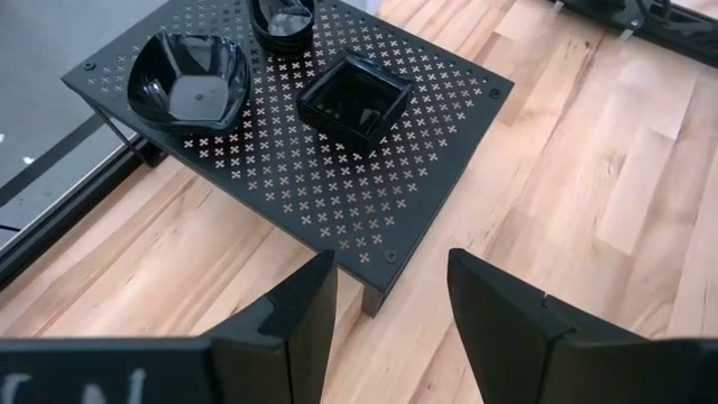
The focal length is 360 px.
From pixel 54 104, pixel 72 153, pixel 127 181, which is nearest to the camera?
pixel 127 181

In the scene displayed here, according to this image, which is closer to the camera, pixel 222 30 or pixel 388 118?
pixel 388 118

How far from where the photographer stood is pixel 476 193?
0.420 meters

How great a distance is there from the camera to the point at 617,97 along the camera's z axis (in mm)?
490

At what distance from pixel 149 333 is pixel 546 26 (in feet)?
2.147

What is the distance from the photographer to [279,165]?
27.1 cm

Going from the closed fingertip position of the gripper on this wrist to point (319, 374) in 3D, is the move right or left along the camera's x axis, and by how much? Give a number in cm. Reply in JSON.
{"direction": "left", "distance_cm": 2.0}

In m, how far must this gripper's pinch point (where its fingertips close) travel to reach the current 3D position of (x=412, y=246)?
0.140

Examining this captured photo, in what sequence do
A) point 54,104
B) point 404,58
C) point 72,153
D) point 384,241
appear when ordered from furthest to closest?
1. point 54,104
2. point 72,153
3. point 404,58
4. point 384,241

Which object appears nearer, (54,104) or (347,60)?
(347,60)

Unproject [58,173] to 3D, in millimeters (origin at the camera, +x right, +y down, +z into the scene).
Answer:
(-1134, -120, 1343)

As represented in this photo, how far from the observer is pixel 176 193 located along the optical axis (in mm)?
408

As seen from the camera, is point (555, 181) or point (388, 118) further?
point (555, 181)

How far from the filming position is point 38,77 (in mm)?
1537

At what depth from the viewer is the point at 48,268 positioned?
366 millimetres

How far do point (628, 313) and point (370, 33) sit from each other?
1.240 ft

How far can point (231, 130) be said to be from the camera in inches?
10.04

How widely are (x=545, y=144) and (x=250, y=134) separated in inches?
14.20

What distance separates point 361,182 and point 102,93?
8.93 inches

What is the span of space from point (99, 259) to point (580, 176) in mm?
546

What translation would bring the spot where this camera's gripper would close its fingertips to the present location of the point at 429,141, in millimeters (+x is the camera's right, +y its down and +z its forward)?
(42, -69, 174)

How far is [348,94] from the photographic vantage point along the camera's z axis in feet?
0.886

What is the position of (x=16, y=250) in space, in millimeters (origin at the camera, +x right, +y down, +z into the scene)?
(-343, 45, 357)

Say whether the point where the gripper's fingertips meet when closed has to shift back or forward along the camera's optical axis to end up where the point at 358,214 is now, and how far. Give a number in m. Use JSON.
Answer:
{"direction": "forward", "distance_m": 0.146}

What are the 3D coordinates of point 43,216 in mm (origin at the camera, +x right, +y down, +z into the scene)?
(-329, 11, 370)

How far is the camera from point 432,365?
1.113ft

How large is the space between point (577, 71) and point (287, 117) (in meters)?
0.440
